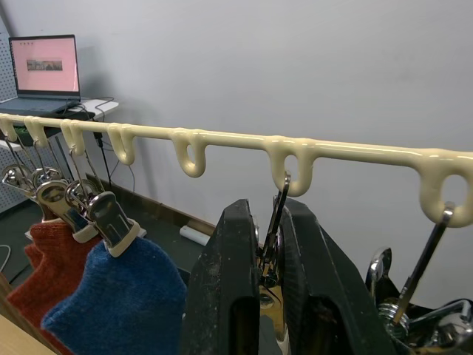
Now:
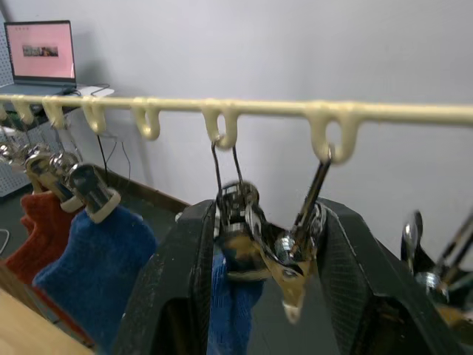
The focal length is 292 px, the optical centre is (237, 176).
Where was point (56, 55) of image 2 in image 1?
[60, 69]
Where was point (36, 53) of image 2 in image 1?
[40, 67]
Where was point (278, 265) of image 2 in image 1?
moved
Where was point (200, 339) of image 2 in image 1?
on the gripper
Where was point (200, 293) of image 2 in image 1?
on the gripper
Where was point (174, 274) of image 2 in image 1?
on the gripper
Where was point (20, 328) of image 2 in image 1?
out of view
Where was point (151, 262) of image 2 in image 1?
on the gripper
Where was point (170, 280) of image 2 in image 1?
on the gripper
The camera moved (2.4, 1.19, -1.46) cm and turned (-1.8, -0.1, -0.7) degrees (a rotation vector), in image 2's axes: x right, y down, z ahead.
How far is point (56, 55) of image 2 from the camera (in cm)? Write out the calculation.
Match in image 1: (60, 69)
Lens distortion: small
Corrected for the turn = (60, 69) rotated by (1.8, 0.1, 0.7) degrees = (60, 56)
Parallax in x = 60 - 56 = 4 px, too small to triangulate
Estimated depth: about 99.1 cm
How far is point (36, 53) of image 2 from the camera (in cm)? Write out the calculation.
Match in image 1: (40, 67)
Lens distortion: small
Corrected for the turn = (40, 67) rotated by (1.8, 0.1, 0.7) degrees = (40, 54)
Parallax in x = 40 - 36 = 4 px, too small to triangulate
Estimated depth: about 102.0 cm
